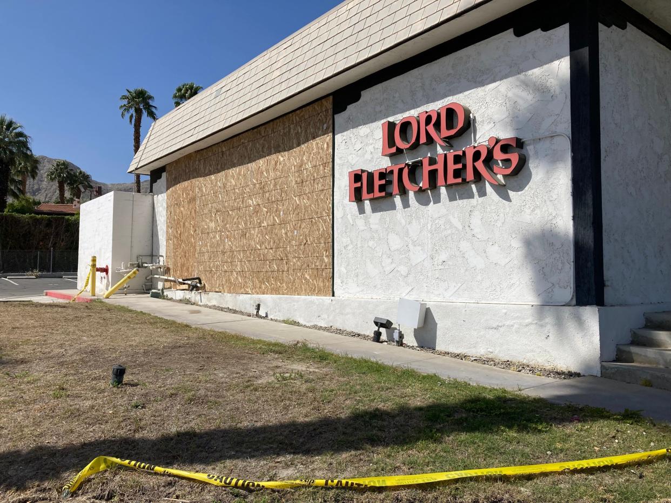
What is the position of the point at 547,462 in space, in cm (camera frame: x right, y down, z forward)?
(154, 154, 388)

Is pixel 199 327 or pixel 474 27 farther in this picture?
pixel 199 327

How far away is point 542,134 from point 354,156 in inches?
165

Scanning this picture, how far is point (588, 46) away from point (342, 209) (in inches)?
217

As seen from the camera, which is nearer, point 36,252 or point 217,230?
point 217,230

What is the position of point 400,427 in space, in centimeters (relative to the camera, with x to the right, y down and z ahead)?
(56, 154, 464)

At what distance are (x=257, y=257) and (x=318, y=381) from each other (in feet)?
25.8

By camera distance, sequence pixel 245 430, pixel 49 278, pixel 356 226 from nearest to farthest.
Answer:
pixel 245 430 < pixel 356 226 < pixel 49 278

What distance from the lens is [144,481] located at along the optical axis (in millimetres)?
3543

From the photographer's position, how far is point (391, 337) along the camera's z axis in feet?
31.2

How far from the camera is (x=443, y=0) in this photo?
843 centimetres

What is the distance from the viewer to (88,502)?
130 inches

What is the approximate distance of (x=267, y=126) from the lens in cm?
1384

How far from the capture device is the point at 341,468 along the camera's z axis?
3773 mm

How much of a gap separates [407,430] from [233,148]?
12.0m

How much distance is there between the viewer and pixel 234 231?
14.9 m

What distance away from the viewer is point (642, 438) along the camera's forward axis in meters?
4.41

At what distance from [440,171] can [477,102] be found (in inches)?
48.7

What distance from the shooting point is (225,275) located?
49.8 feet

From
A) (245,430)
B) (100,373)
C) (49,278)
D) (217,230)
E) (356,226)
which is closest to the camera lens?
(245,430)

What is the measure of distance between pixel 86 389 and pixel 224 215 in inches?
385

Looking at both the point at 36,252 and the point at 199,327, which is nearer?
the point at 199,327

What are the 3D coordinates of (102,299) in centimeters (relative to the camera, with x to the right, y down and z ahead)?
(-756, 155, 1722)
